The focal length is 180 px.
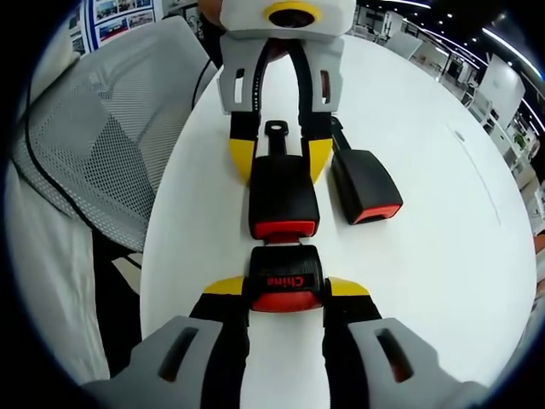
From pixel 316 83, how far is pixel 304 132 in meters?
0.043

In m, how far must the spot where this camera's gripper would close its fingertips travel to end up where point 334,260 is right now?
0.048

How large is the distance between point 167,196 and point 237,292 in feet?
0.442

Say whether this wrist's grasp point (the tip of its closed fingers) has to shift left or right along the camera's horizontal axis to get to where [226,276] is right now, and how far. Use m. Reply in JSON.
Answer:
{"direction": "left", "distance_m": 0.045}

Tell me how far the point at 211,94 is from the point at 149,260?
0.287 m

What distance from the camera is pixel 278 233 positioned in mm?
133

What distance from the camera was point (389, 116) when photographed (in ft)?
0.828

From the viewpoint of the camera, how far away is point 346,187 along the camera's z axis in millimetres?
152

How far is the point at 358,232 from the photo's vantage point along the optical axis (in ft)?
0.503

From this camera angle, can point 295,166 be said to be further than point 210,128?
No

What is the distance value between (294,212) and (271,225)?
0.73 inches

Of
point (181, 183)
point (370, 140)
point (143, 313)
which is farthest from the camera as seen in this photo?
point (370, 140)

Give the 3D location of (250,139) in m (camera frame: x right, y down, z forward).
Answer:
(-0.021, -0.051, 0.135)

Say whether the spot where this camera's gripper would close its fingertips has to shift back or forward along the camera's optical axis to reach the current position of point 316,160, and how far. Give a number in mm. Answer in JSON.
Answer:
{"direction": "forward", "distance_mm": 28}

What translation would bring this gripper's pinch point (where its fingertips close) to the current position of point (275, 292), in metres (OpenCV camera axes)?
(-0.005, -0.006, -0.022)

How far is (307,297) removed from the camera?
10.5cm

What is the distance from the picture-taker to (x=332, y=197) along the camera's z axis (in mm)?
170

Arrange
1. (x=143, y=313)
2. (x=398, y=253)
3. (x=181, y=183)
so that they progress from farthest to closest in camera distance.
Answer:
(x=181, y=183)
(x=398, y=253)
(x=143, y=313)

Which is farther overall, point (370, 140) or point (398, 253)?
point (370, 140)

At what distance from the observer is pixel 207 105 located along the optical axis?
249mm

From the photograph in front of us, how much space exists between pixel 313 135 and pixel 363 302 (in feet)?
0.415

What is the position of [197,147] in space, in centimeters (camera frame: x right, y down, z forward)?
(-9.8, -6.9, 20.0)

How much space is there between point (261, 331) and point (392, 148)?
0.268 metres

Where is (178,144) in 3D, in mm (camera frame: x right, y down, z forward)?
(-131, -79, 204)

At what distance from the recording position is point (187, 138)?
0.209 m

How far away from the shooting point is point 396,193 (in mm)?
136
